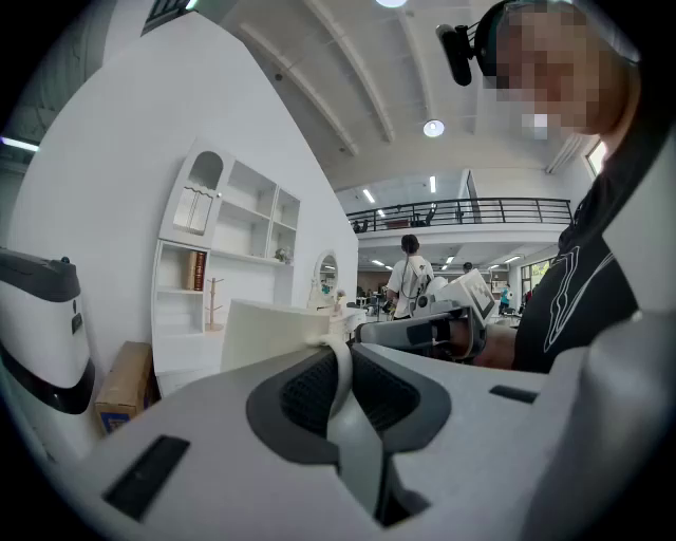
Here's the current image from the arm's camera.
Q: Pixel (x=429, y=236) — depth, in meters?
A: 4.046 m
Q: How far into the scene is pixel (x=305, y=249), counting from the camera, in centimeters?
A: 175.4 cm
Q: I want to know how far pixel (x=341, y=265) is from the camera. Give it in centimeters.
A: 248.5 cm
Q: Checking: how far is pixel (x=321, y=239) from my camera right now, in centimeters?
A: 201.5 cm
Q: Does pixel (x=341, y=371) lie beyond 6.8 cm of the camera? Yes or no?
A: yes
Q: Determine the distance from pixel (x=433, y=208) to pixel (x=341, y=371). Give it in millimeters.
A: 5499 mm
